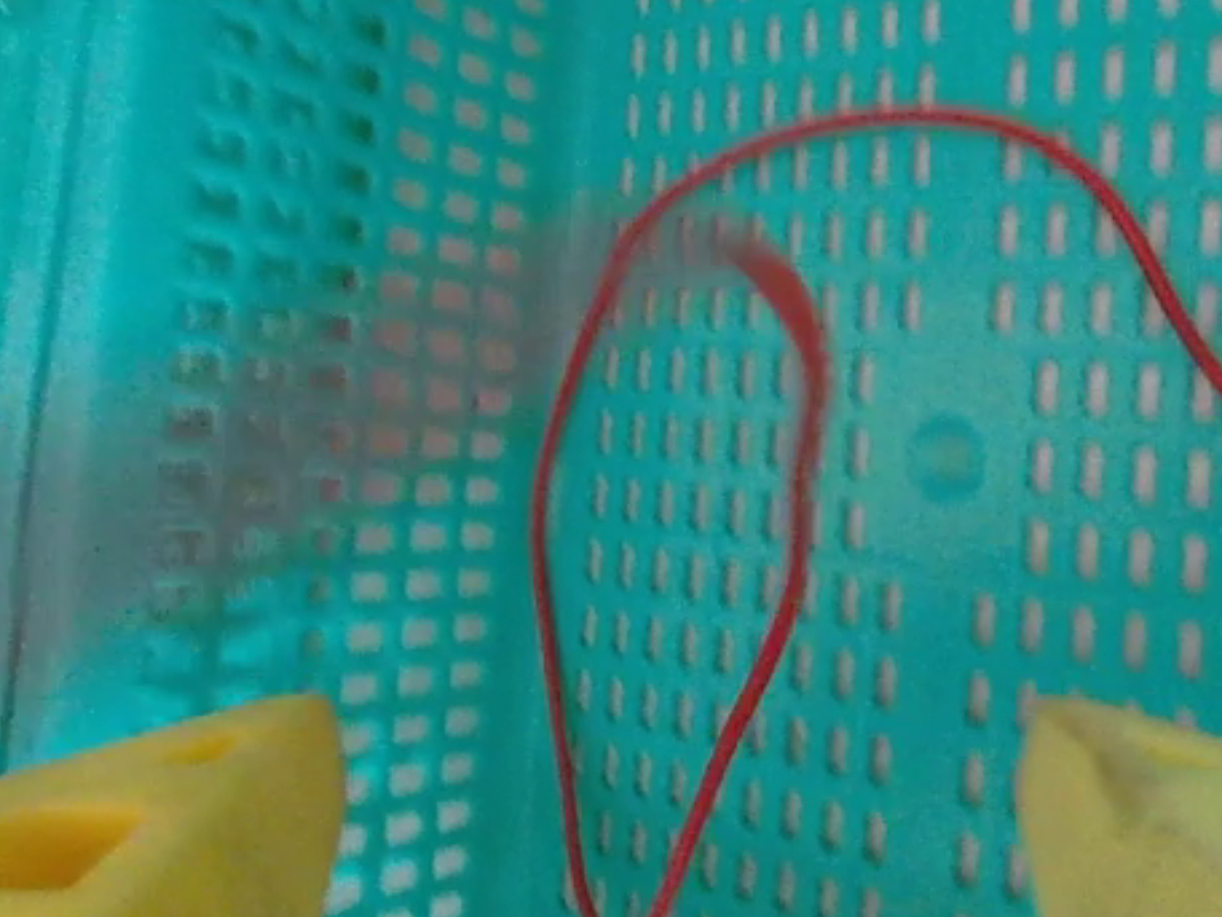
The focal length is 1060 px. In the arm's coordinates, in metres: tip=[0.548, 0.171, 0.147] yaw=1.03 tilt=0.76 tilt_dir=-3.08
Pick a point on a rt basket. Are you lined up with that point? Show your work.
Rt basket: pixel (1102, 52)
Spot straight below the gripper: (988, 628)
Offset right in the picture: about 0.026 m
Offset up in the picture: about 0.108 m
Picture right, in the arm's axes = (cos(yaw), sin(yaw)) = (cos(1.03), sin(1.03)) = (0.515, 0.857)
Picture up, in the arm's axes = (-sin(yaw), cos(yaw)) = (-0.857, 0.515)
Move = offset right * picture right + offset up * picture up = 0.026 * (0.515, 0.857) + 0.108 * (-0.857, 0.515) = (-0.079, 0.078) m
Goal = tip + move = (0.548, 0.171) + (-0.079, 0.078) = (0.469, 0.249) m
Distance to move = sqrt((-0.079)^2 + 0.078^2) = 0.111 m
Lined up (within 0.02 m)? 0.111 >= 0.02, so no
